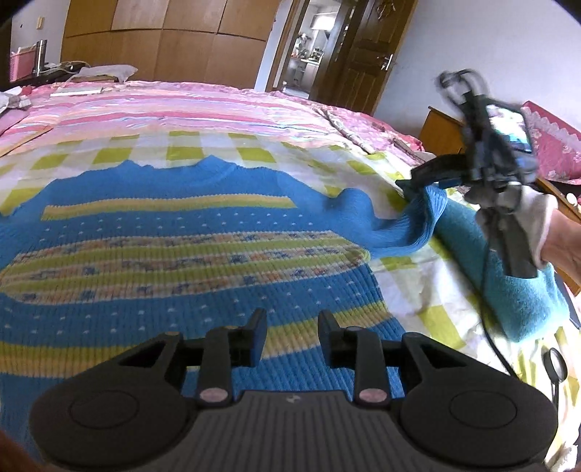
Question: Find out if the bed at <225, 108> is farther than 50 cm from the camera
Return a boolean.
Answer: True

Question: Please compare the blue sweater at <174, 232> and pixel <204, 291> and say which is nearer to the camera.
Answer: Pixel <204, 291>

Question: What's the distance to pixel <94, 370> from the camera position?
Answer: 6 cm

Question: From the camera, how far is pixel <118, 218>?
Answer: 21 cm

Question: Give me the direct distance from the blue sweater at <174, 232> to the bed at <225, 108>.
Answer: 56 cm

